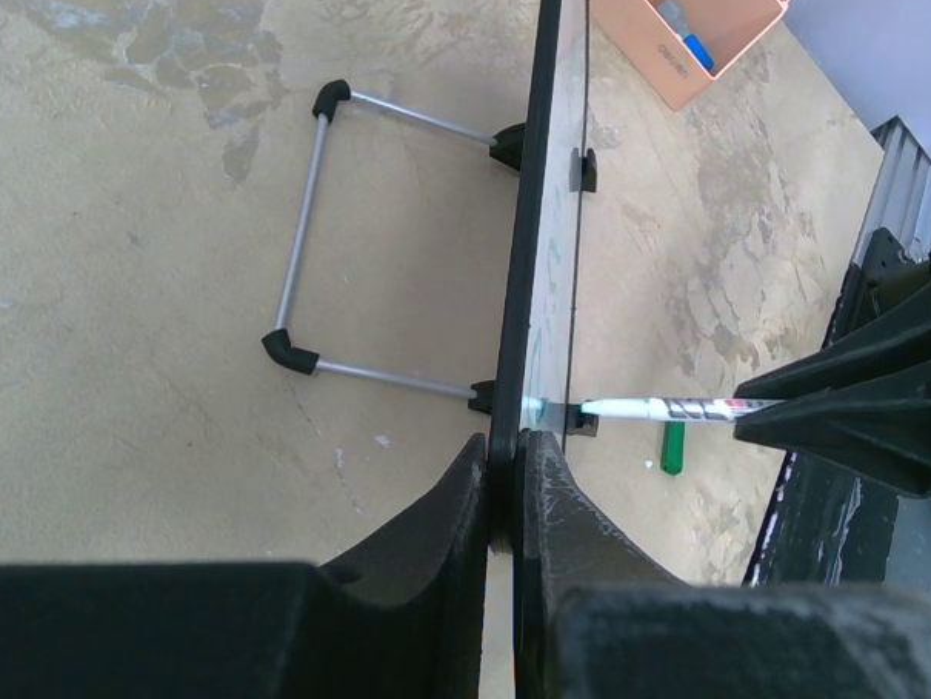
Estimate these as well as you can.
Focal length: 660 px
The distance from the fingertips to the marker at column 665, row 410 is 148 millimeters.
